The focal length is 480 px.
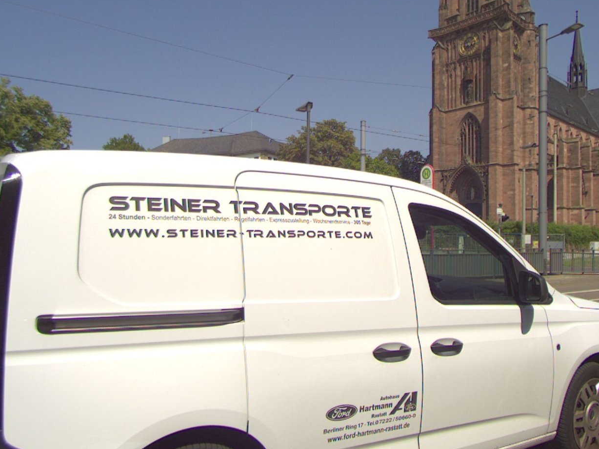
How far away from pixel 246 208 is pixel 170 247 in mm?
395

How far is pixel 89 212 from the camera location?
174 cm

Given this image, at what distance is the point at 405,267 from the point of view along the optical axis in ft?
7.99

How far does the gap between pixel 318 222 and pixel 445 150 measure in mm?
76973

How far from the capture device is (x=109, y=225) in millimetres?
1729

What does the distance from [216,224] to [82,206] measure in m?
0.52

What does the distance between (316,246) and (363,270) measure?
11.0 inches

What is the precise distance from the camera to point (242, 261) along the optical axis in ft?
6.42

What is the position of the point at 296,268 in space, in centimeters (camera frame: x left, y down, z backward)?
(1, 19, -213)

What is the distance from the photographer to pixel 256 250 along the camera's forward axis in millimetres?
2028

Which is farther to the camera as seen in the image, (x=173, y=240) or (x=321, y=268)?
(x=321, y=268)

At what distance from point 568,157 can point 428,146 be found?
20.1 metres

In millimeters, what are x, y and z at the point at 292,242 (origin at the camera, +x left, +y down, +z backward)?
(31, 76, -2155)

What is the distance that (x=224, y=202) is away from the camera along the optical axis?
2.00 metres

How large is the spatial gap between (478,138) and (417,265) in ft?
245

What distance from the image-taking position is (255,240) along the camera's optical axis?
6.75 feet

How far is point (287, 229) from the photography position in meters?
2.15

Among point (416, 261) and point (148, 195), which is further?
point (416, 261)

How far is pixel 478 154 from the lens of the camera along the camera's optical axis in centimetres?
7116

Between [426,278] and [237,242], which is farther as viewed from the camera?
[426,278]

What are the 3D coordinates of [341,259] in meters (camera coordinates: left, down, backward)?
(-0.19, 0.16, -2.26)

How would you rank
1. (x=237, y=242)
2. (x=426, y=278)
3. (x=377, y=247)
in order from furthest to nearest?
1. (x=426, y=278)
2. (x=377, y=247)
3. (x=237, y=242)

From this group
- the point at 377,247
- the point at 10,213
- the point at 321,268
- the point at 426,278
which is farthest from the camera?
the point at 426,278
